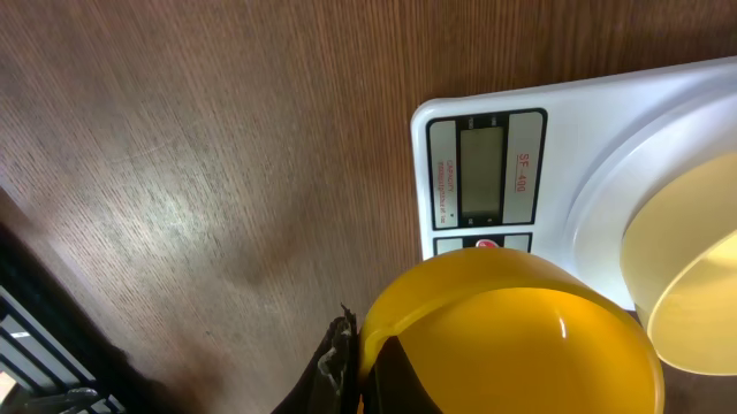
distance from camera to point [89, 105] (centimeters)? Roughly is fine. It's 19 cm away.
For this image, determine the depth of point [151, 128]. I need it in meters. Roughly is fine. I'd say 0.19 m.
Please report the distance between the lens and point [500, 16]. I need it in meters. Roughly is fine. About 0.17 m.
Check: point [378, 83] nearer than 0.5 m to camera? Yes
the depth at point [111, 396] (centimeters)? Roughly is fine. Point [111, 396] sits about 30 cm away.
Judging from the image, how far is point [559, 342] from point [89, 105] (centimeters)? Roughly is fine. ~23 cm
